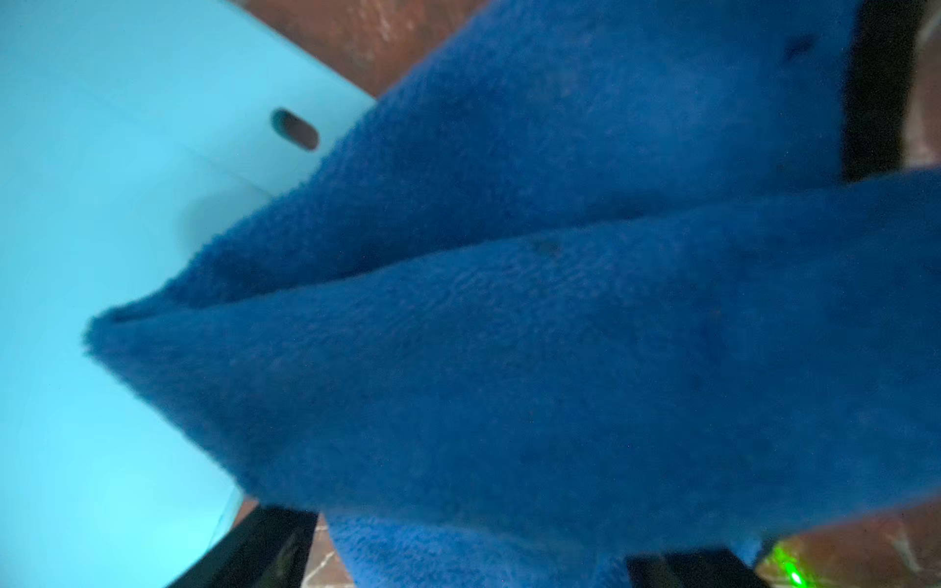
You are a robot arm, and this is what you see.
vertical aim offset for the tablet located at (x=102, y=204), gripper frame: Up 7.2 cm.
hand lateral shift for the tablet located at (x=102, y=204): Left 7.6 cm.
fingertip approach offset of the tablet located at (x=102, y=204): 0.6 cm.
